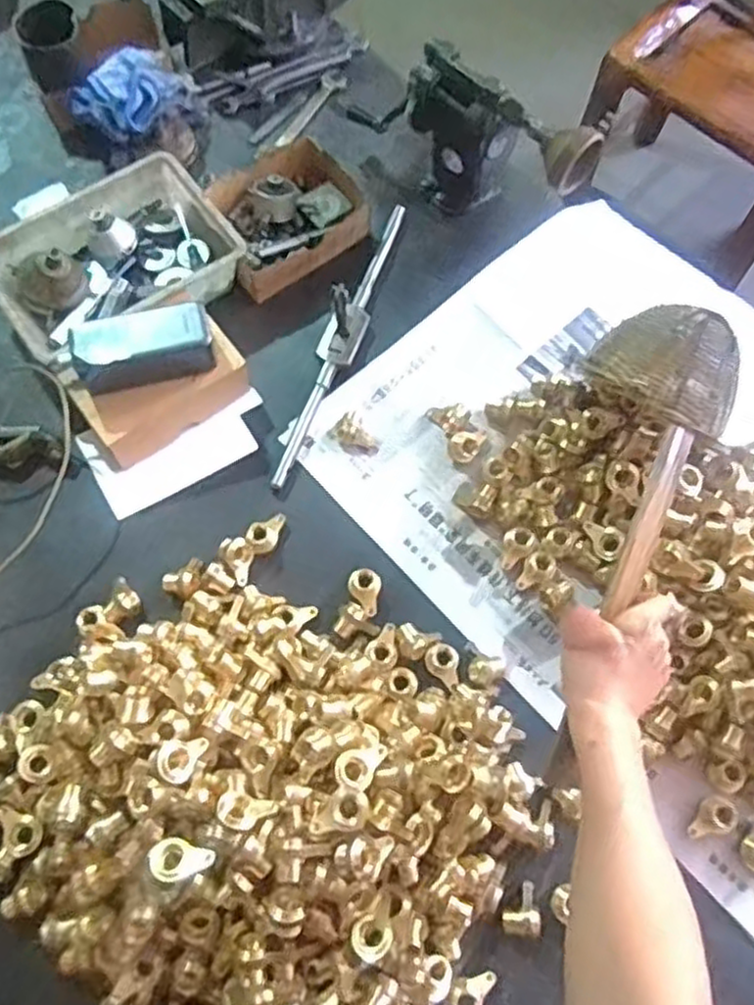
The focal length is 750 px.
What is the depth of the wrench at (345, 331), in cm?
80.2
